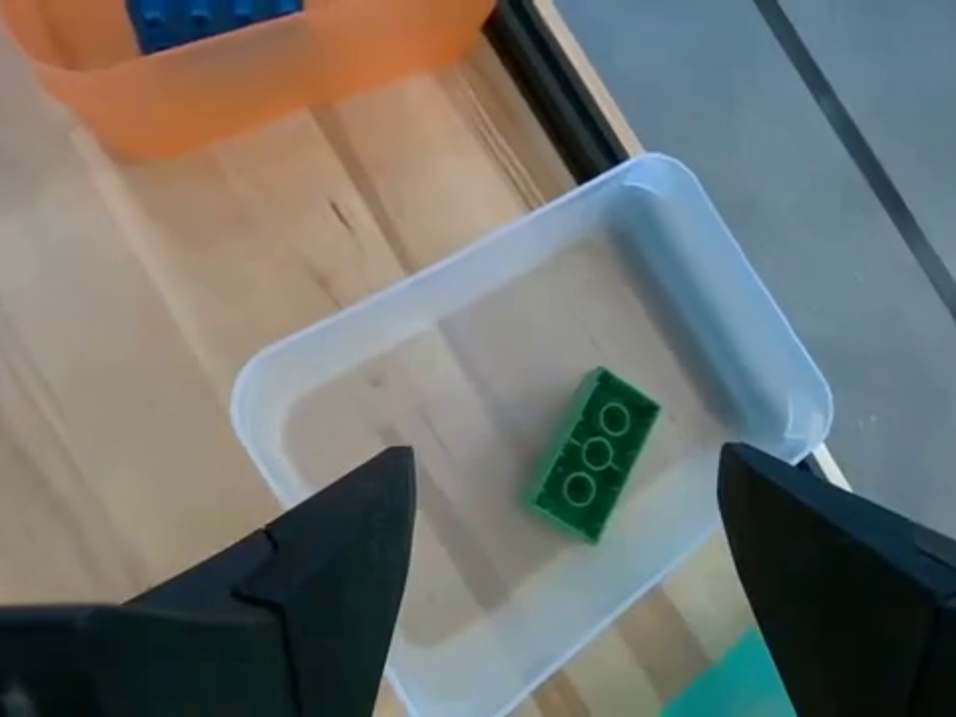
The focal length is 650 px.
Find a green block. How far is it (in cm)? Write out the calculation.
Position in the image: (592, 457)
Opposite edges: (559, 524), (628, 382)
Size in the image = √((628 − 559)² + (524 − 382)²) = 158 px
Physical size ≈ 6.5 cm
Distance = focal length × physical size ÷ size in the image = 650 × 6.5 ÷ 158 = 26.7 cm
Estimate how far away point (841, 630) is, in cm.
7.2
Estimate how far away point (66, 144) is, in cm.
24.4
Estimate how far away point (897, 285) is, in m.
1.53
